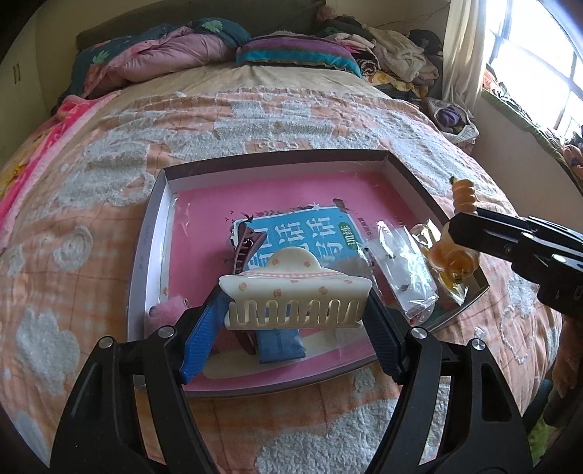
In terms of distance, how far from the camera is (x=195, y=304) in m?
0.17

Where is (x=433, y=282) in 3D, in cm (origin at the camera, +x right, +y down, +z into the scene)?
(11.6, 4.1, 15.3)

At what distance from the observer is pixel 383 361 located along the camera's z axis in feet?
0.24

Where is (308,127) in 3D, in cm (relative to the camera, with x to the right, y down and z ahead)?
(3.1, -19.1, 37.7)

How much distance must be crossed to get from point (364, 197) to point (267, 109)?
31.2 centimetres

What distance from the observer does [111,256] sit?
179 mm

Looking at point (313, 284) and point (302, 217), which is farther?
point (302, 217)

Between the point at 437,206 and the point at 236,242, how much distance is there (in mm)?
225

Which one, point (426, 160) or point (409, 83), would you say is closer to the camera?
point (426, 160)

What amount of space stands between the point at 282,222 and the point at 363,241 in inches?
3.32

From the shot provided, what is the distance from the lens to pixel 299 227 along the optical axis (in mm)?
223

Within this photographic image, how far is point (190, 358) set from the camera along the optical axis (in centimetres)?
6.3

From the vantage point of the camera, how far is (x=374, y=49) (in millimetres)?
1108

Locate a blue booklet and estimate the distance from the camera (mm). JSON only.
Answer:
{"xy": [310, 229], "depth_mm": 222}

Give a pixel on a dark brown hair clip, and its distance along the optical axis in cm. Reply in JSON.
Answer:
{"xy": [247, 240], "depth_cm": 18.0}

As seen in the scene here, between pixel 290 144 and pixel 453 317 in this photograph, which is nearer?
pixel 453 317

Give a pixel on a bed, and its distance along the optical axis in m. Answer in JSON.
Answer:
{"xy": [254, 120], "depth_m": 0.384}

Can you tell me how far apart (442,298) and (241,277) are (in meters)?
0.17

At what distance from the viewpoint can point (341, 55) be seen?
84.2cm

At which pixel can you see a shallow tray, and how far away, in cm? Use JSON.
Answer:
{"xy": [145, 255], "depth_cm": 16.0}

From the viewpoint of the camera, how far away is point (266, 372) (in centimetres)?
13.8
